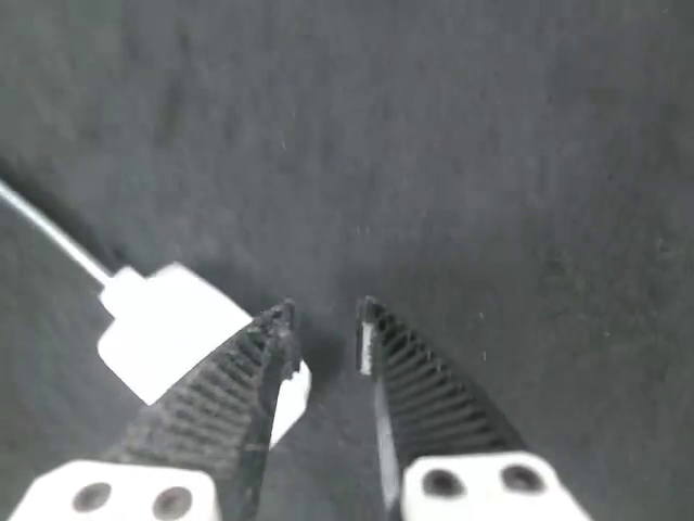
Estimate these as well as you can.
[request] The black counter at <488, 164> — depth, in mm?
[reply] 133 mm
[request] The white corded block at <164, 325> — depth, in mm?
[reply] 132 mm
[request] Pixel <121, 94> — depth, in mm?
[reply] 127 mm
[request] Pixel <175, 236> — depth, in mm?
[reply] 134 mm
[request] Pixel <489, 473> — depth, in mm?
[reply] 77 mm
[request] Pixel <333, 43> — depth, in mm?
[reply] 125 mm
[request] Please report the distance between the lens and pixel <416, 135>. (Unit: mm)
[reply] 131 mm
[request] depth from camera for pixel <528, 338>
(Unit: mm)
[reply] 143 mm
